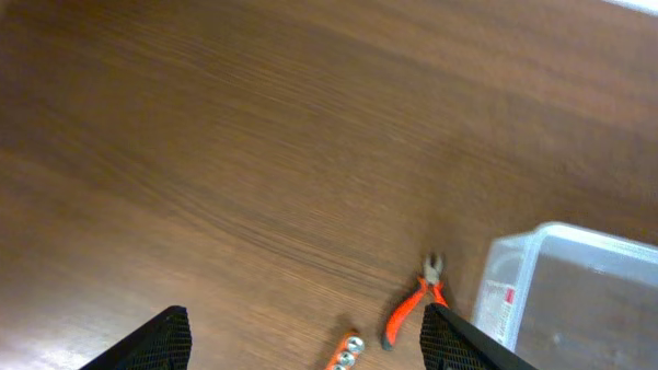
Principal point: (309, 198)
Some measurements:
From the gripper's fingertips, what is the position of the handle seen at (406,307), in millimetres? Axes: x right, y down, z forward. (102, 80, 274)
